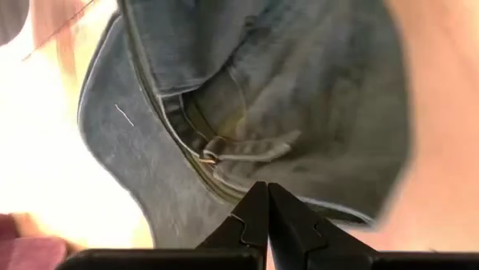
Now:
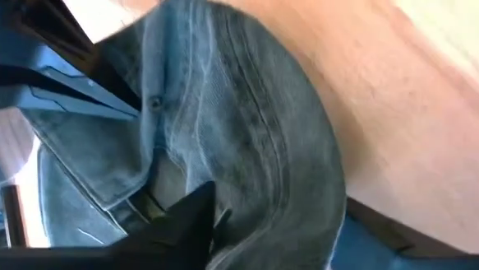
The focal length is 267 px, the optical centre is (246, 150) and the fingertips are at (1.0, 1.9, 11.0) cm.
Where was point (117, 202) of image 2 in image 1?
[171, 94]
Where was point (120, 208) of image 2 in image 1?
[171, 100]
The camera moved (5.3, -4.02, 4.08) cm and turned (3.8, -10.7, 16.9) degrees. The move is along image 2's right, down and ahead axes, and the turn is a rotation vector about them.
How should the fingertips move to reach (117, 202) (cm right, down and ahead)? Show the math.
In image 1: (171, 94)
Lens distortion: small
Corrected for the turn = (171, 94) rotated by (-3.8, 10.7, -16.9) degrees = (213, 130)
Disparity in x = 213 - 117 = 96 px
Pixels from centre = 213 - 246 = -33 px
Depth = (focal length * move right - pixels from centre * move ahead) / disparity = (267 * 5.3 - (-33) * 4.08) / 96 = (1415.1 - (-134.64)) / 96 = 1549.74 / 96 = 16.1 cm
Right of the camera = (x - centre x) * depth / focal length = (117 - 246) * 16.1 / 267 = -7.8 cm
Down from the camera = (y - centre y) * depth / focal length = (202 - 150) * 16.1 / 267 = 3.1 cm
From the fingertips = (right, down, depth) - fingertips = (-7.8, 3.1, 16.1) - (1.0, 1.9, 11.0) = (-8.8, 1.2, 5.1) cm
Would closing now pinch that exact spot? no
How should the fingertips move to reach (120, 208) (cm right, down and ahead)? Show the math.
In image 1: (171, 100)
Lens distortion: small
Corrected for the turn = (171, 100) rotated by (-3.8, 10.7, -16.9) degrees = (214, 135)
Disparity in x = 214 - 120 = 94 px
Pixels from centre = 214 - 246 = -32 px
Depth = (focal length * move right - pixels from centre * move ahead) / disparity = (267 * 5.3 - (-32) * 4.08) / 94 = (1415.1 - (-130.56)) / 94 = 1545.66 / 94 = 16.4 cm
Right of the camera = (x - centre x) * depth / focal length = (120 - 246) * 16.4 / 267 = -7.7 cm
Down from the camera = (y - centre y) * depth / focal length = (208 - 150) * 16.4 / 267 = 3.6 cm
From the fingertips = (right, down, depth) - fingertips = (-7.7, 3.6, 16.4) - (1.0, 1.9, 11.0) = (-8.7, 1.7, 5.4) cm
Would closing now pinch that exact spot? no
